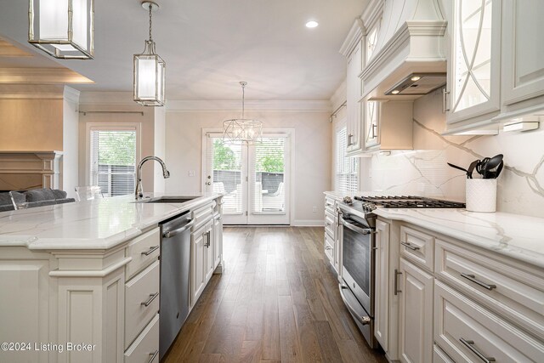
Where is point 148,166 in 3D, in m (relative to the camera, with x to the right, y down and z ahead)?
(-2.57, -0.32, 6.13)

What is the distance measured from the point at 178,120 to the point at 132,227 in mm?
5657

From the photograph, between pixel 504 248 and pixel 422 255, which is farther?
pixel 422 255

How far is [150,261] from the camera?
151 centimetres

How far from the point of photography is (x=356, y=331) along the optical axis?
2.12 metres

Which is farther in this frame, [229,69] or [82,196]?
[229,69]

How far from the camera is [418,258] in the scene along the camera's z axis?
1.48 metres

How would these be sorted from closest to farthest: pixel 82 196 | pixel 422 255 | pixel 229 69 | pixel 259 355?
pixel 422 255 → pixel 259 355 → pixel 82 196 → pixel 229 69

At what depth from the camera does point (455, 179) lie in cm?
217

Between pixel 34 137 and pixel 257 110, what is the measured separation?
4367mm

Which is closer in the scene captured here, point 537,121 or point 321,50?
point 537,121

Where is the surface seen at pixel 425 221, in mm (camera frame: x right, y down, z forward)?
(716, 186, 1377)

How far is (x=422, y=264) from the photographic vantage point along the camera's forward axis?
145 cm

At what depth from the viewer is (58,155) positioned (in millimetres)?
5570

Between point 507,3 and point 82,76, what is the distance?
19.8ft

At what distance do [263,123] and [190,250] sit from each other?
4.59m

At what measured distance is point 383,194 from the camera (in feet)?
10.7

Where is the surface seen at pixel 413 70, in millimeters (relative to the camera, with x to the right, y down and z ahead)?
(900, -708, 1876)

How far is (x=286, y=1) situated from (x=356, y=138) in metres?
1.58

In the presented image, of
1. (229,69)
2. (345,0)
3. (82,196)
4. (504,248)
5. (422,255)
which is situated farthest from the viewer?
(229,69)

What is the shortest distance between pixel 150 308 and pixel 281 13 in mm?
2888

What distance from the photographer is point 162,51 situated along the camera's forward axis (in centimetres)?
396

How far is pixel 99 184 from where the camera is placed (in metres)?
6.28
